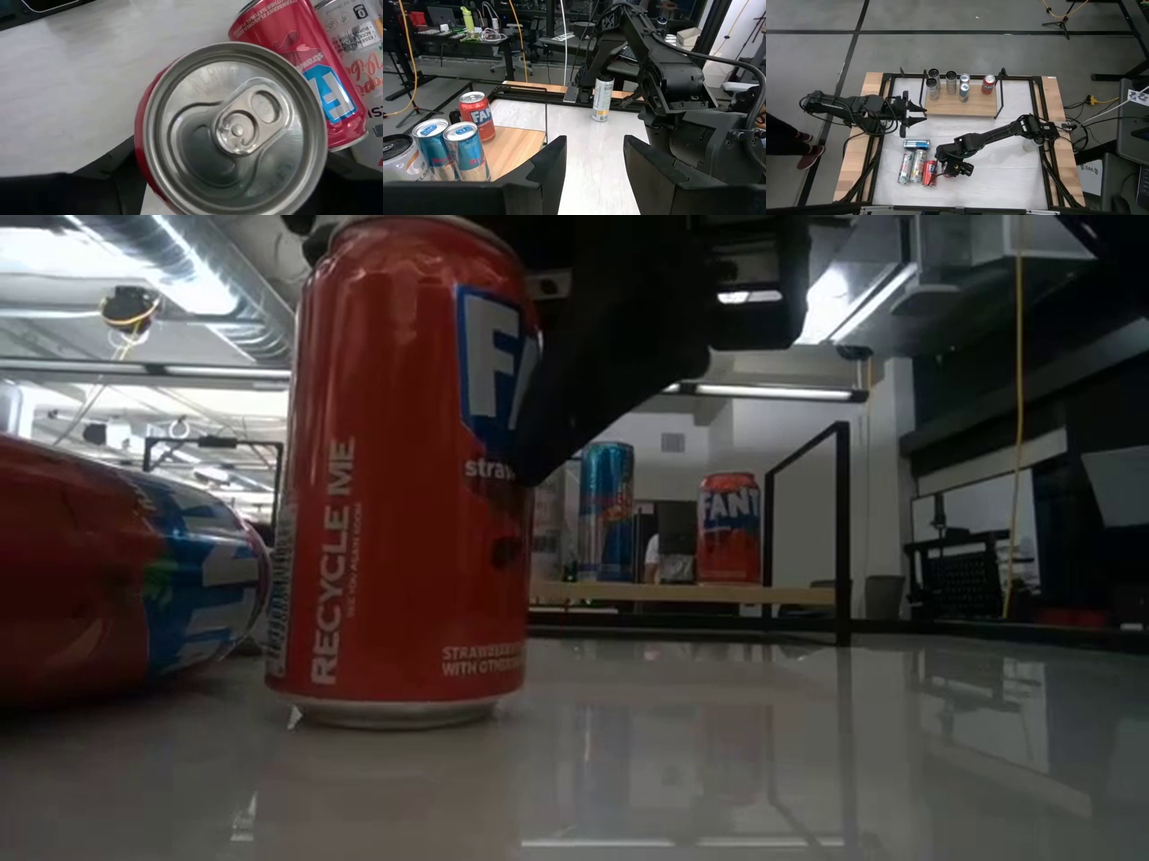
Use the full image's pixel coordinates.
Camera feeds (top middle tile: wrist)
Tell me the width of the silver can at 603,98 in the real world. 54 millimetres
How long is the silver can at 603,98, as best you can tell? 156 millimetres
Give me the depth of the silver can at 603,98. 615 millimetres
